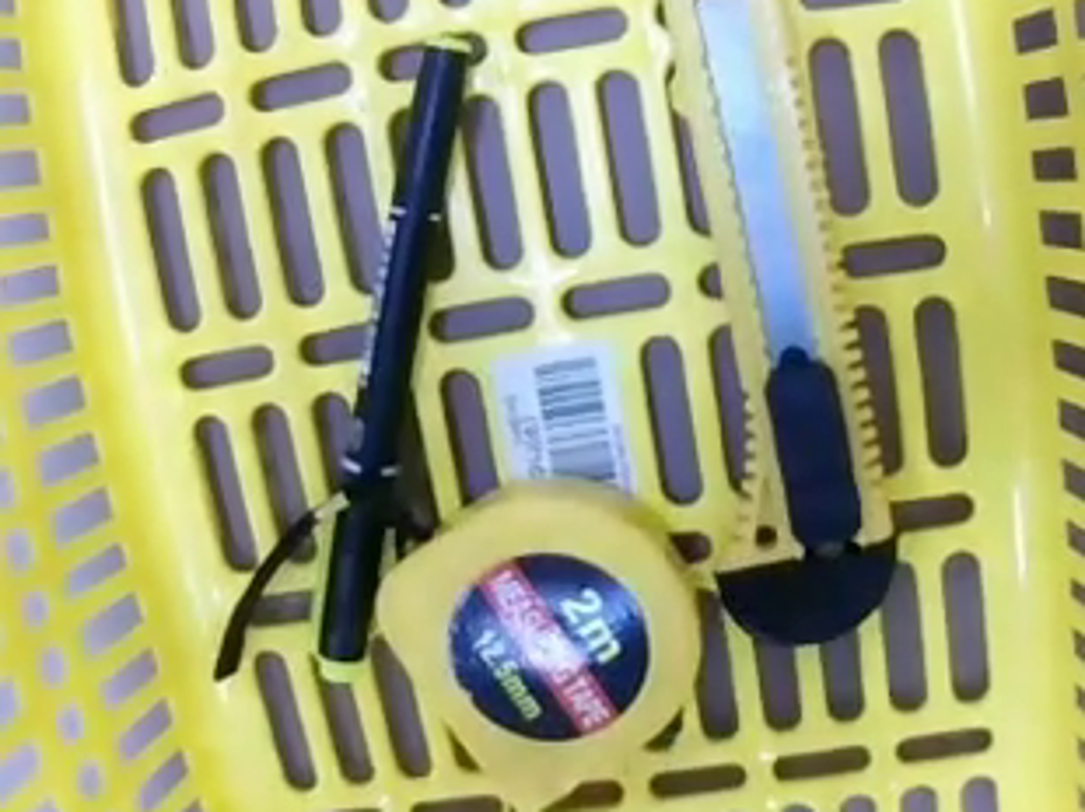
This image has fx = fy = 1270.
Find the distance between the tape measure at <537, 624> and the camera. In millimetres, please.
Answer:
It's roughly 245 millimetres from the lens.
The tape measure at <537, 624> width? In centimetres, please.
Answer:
Approximately 5.7 centimetres.
